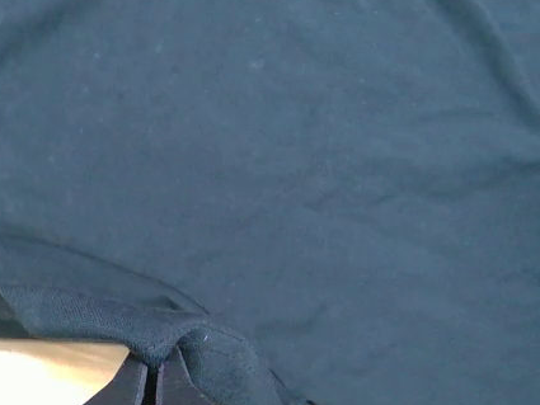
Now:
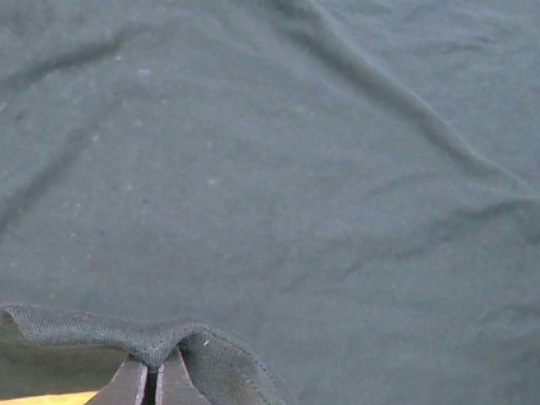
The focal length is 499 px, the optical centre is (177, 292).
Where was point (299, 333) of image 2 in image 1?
[318, 254]
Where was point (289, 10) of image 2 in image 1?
out of view
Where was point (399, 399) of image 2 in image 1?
[404, 343]
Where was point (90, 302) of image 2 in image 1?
[95, 174]
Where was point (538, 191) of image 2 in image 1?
out of view
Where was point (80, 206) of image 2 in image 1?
[99, 57]
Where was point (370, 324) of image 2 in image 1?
[391, 260]
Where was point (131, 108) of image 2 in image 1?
out of view
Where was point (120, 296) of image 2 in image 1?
[129, 173]
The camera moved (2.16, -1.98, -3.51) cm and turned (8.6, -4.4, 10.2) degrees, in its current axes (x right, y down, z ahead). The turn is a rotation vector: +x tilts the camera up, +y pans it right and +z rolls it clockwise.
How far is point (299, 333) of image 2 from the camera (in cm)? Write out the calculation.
Match in image 1: (318, 254)
Lens distortion: small
Without the rotation = (318, 254) rotated by (-8.6, 4.4, -10.2) degrees = (357, 300)
Disparity in x = 357 - 299 = 58 px
Pixels from centre = 357 - 177 = 180 px
Depth = (focal length * move right - pixels from centre * move ahead) / disparity = (499 * 2.16 - 180 * (-3.51)) / 58 = (1077.84 - (-631.8)) / 58 = 1709.64 / 58 = 29.5 cm
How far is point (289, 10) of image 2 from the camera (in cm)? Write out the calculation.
Match in image 1: out of view, so can't triangulate
Depth ~ 37.5 cm
